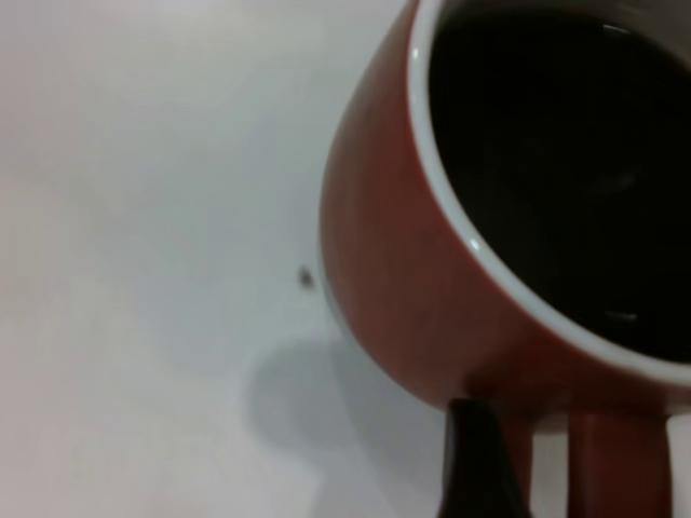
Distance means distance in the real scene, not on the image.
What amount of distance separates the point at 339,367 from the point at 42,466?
3.19 inches

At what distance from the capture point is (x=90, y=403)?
0.175 m

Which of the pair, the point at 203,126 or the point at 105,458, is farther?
the point at 203,126

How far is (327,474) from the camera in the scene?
0.586ft

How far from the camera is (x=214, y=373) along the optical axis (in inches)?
7.09

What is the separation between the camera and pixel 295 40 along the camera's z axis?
203 mm

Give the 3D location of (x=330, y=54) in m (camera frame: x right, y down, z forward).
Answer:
(-0.003, -0.065, 0.204)

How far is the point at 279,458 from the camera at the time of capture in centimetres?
17.8

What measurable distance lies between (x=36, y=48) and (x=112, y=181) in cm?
4.6

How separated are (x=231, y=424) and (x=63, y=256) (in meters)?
0.065

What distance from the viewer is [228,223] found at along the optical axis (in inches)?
7.44

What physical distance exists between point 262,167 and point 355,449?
8.5 cm

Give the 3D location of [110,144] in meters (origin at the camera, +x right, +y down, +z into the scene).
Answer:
(-0.066, -0.035, 0.190)

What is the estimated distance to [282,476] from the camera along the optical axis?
177mm

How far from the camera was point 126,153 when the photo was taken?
190 mm

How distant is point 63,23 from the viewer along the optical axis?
19.5cm

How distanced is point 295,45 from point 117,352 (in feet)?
0.345

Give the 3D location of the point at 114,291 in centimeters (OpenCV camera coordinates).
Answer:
(-6.2, 0.7, 18.1)

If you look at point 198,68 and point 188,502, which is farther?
point 198,68

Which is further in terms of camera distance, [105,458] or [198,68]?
[198,68]

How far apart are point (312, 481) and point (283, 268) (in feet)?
0.195
